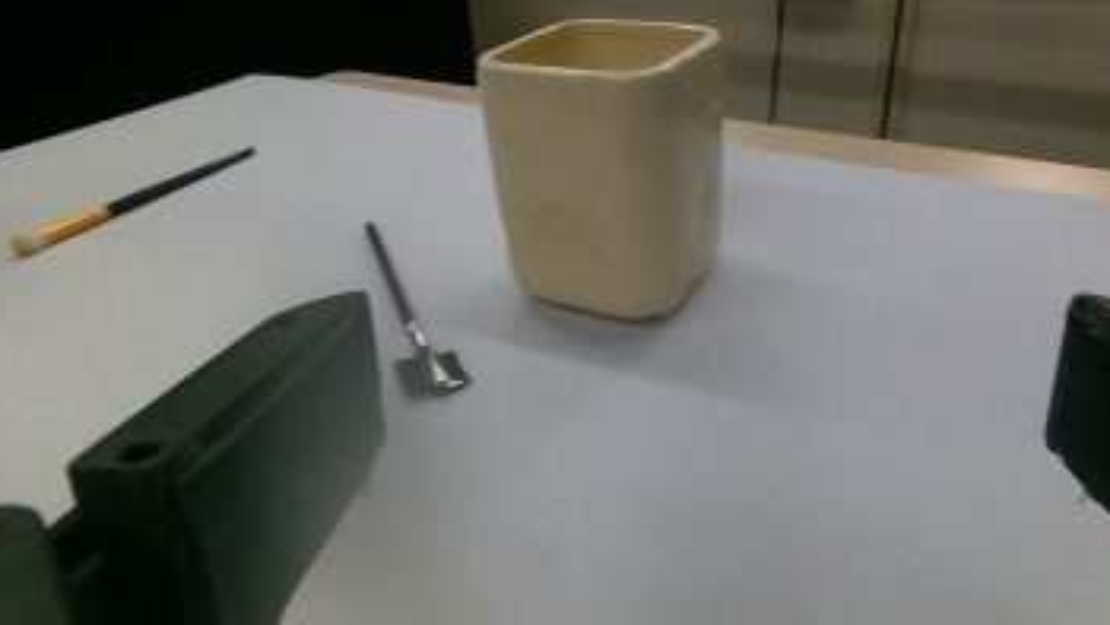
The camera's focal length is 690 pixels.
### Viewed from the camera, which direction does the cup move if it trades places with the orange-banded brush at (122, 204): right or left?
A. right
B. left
B

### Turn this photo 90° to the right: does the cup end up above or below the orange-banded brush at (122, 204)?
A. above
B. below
B

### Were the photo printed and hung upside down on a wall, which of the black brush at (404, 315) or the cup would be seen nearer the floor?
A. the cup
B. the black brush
A

